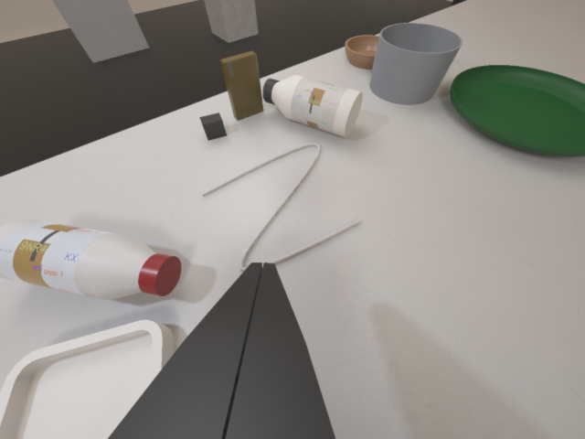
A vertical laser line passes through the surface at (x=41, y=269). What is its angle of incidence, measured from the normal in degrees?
42
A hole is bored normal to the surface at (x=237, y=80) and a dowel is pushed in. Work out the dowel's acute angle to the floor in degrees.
0
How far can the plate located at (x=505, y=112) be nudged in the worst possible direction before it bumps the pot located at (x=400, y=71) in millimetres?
14
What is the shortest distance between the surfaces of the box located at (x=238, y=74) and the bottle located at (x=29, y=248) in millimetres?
209
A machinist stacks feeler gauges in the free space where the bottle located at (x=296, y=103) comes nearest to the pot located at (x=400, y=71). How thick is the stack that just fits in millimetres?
77
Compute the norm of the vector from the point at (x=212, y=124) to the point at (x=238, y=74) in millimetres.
68
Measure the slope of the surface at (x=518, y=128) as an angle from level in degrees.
0
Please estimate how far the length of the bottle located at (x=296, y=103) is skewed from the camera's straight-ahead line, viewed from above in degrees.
59
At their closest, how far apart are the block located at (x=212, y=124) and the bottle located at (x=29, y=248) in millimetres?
161
